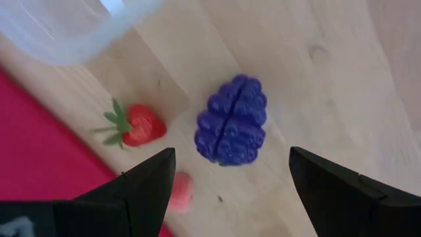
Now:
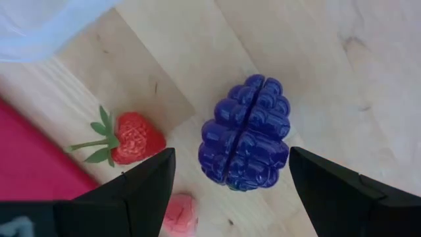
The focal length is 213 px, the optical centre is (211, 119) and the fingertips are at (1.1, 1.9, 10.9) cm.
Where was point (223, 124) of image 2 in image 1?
[214, 113]
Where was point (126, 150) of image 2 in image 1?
[135, 134]
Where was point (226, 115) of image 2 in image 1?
[216, 106]
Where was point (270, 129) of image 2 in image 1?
[250, 117]
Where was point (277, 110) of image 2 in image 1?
[256, 103]
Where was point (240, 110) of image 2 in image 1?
[227, 103]
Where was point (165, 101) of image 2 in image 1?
[167, 94]
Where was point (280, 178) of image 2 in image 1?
[259, 156]
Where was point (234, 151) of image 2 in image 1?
[222, 134]
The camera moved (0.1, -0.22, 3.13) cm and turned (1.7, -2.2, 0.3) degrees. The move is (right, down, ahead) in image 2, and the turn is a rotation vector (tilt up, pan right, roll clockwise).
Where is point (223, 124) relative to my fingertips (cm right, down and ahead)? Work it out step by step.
Match in image 1: (214, 113)
Lens distortion: small
Without the rotation = (214, 113) rotated by (-1.7, 2.2, -0.3) degrees = (222, 119)
Shift in y = 119 − 124 = -5 px, too small to triangulate
Estimated depth ≈ 11.2 cm
Right of the camera = (x − centre x) × depth / focal length = (223 − 211) × 11.2 / 213 = 0.6 cm
Down from the camera = (y − centre y) × depth / focal length = (124 − 119) × 11.2 / 213 = 0.3 cm
Offset = (right, down, depth) − fingertips = (0.6, 0.3, 11.2) − (1.1, 1.9, 10.9) = (-0.5, -1.6, 0.3) cm
Is that point where the fingertips would close? maybe
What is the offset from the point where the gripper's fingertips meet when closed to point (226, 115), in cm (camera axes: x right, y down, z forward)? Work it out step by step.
Match in image 1: (216, 106)
Lens distortion: small
Without the rotation = (216, 106) rotated by (-1.7, 2.2, -0.3) degrees = (224, 112)
Shift in y = 112 − 115 = -3 px, too small to triangulate
Estimated depth ≈ 11.0 cm
Right of the camera = (x − centre x) × depth / focal length = (226 − 211) × 11.0 / 213 = 0.8 cm
Down from the camera = (y − centre y) × depth / focal length = (115 − 119) × 11.0 / 213 = -0.2 cm
Offset = (right, down, depth) − fingertips = (0.8, -0.2, 11.0) − (1.1, 1.9, 10.9) = (-0.3, -2.1, 0.1) cm
Is that point where the fingertips would close? no
